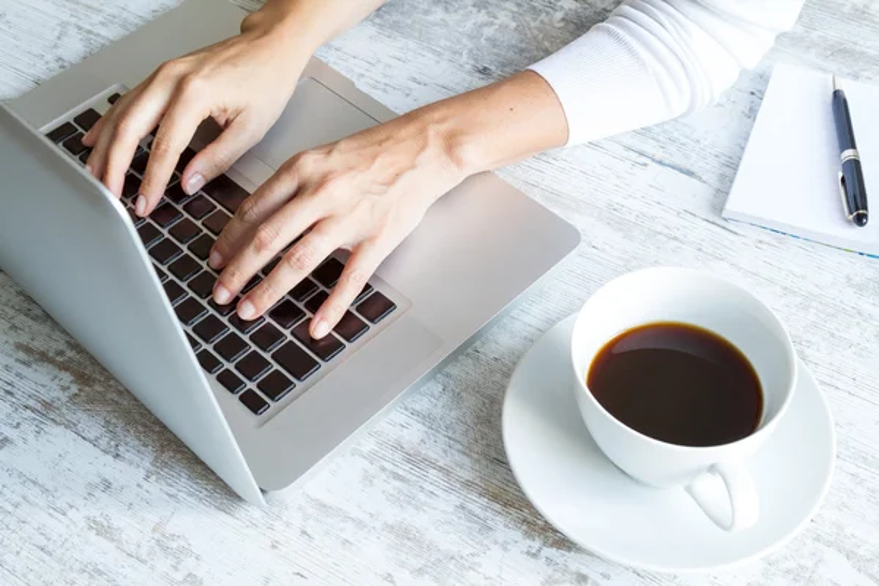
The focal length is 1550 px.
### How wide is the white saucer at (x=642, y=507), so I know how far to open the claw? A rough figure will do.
17 cm

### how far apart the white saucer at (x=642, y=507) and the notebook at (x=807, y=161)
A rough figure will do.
Estimated: 28 cm.

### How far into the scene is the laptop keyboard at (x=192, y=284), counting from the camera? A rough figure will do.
Maybe 89 cm.

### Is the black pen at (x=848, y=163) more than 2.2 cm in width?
No

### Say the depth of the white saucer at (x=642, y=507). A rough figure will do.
It's 80 cm away.

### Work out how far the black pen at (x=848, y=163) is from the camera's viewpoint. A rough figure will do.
I'd say 94 cm.

